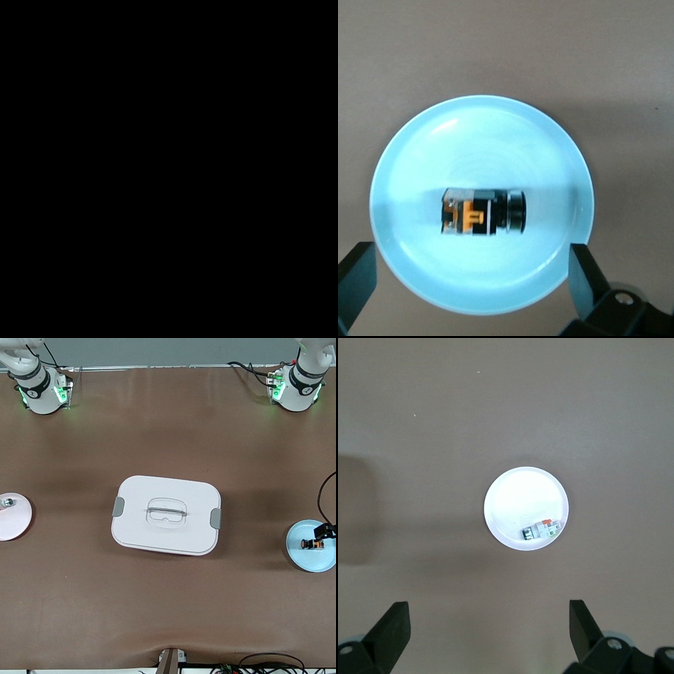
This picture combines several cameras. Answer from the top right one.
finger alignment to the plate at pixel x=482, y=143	0.001 m to the right and 0.047 m up
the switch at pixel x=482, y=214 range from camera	0.253 m
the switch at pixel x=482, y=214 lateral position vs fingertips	0.002 m to the right
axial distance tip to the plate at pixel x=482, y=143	0.120 m
